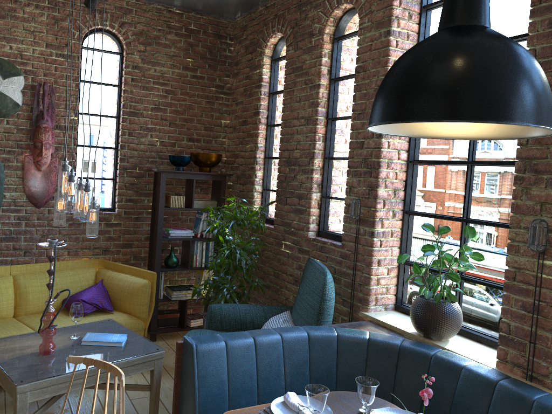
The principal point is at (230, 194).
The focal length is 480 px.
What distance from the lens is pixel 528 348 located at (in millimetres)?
2219

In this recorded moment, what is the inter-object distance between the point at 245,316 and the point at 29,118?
260cm

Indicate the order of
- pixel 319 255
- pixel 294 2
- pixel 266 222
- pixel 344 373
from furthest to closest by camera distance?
pixel 266 222
pixel 294 2
pixel 319 255
pixel 344 373

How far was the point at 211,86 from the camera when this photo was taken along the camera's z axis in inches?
199

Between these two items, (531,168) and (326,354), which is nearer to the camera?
(531,168)

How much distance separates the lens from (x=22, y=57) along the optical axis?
4.22 metres

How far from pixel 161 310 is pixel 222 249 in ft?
4.51

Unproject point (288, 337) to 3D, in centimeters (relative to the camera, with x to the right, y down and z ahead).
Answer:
(32, 79, 262)

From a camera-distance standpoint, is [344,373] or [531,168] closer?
[531,168]

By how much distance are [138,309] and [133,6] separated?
2.88m

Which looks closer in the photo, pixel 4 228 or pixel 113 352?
pixel 113 352

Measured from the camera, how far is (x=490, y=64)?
1.24 meters

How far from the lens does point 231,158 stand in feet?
16.5

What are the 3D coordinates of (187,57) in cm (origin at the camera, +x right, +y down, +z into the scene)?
(-45, -142, 490)

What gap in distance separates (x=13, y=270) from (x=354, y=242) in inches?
113

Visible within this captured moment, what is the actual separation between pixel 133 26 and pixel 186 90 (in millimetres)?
802

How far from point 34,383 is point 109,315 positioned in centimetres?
155

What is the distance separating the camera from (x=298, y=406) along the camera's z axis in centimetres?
207

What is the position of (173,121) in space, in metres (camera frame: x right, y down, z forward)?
(-0.59, -0.76, 4.89)

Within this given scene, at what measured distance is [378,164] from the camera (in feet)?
10.2

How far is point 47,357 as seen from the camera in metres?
2.86

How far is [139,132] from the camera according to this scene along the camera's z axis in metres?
4.74

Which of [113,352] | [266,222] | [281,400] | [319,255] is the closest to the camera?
[281,400]
